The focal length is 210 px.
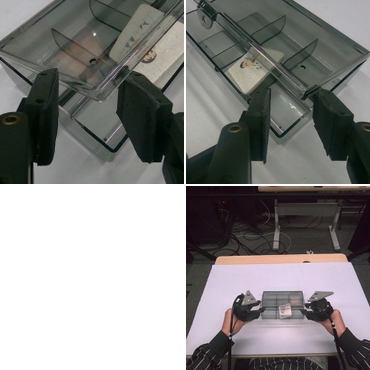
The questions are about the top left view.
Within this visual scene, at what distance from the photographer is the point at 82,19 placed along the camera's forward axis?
24.3 centimetres

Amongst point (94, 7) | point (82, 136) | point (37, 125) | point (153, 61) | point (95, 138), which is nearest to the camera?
point (37, 125)

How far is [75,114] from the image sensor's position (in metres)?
0.19

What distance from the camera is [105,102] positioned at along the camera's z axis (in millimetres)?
195

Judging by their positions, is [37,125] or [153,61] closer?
[37,125]

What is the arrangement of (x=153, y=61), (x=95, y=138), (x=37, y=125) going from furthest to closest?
1. (x=153, y=61)
2. (x=95, y=138)
3. (x=37, y=125)

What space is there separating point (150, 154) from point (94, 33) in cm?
17.6

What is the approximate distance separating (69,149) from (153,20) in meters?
0.13

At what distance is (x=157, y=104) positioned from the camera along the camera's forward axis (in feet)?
0.26

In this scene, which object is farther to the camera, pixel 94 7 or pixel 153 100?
pixel 94 7

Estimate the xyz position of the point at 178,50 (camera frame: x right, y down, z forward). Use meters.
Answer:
(0.073, -0.035, 0.186)

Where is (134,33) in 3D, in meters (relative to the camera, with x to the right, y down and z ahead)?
(0.037, -0.053, 0.192)

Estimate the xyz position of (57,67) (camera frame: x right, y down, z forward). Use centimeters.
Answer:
(-3.5, -2.5, 21.4)

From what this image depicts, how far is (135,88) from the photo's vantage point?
0.09 meters

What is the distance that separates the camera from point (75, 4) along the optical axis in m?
0.22

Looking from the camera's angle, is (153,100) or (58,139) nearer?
(153,100)

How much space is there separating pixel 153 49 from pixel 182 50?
0.02 metres

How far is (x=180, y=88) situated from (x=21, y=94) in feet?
0.49

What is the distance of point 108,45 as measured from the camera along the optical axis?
22.7 cm

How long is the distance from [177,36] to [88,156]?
0.12 m

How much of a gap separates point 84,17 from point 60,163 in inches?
6.36

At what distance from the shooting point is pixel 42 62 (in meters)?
0.22

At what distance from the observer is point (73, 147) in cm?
17.6
